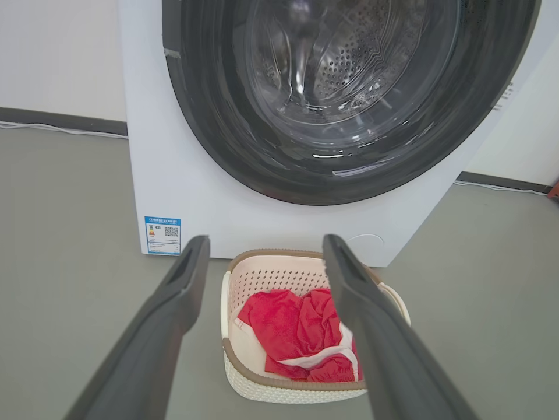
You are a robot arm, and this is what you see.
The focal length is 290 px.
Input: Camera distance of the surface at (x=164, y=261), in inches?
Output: 26.3 inches.
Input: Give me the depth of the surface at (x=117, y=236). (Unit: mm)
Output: 687 millimetres.
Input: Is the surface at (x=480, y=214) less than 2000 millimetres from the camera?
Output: Yes.
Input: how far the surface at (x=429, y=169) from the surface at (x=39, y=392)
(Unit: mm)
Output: 766 millimetres.
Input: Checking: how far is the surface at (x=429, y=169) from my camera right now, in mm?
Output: 541 millimetres.
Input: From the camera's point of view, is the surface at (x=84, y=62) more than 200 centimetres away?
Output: No.
